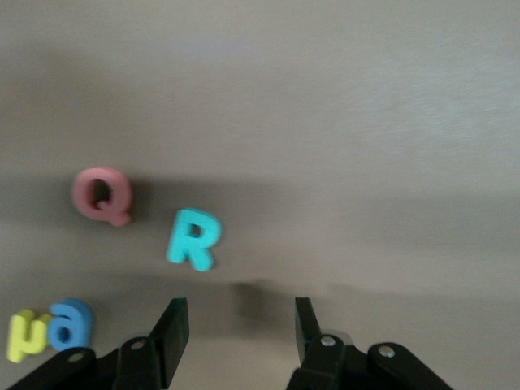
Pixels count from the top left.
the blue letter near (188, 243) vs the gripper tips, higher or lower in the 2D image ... Higher
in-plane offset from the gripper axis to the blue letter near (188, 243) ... Left 0.03 metres and up 0.03 metres
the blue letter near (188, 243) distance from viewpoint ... 0.18 metres
